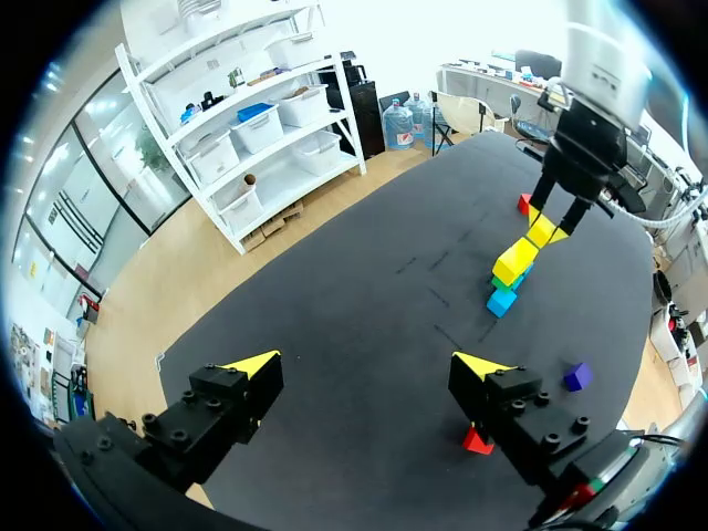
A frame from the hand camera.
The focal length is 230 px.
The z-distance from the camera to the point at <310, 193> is 171.3 cm.
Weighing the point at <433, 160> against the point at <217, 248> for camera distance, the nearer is the point at <433, 160>.
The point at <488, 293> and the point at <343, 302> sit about 22.2 cm from each other.
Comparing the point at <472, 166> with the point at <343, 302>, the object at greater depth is the point at <472, 166>.
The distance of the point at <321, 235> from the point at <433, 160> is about 33.9 cm.
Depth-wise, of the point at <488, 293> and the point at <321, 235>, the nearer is the point at <488, 293>.
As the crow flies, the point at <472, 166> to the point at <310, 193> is 144.5 cm.
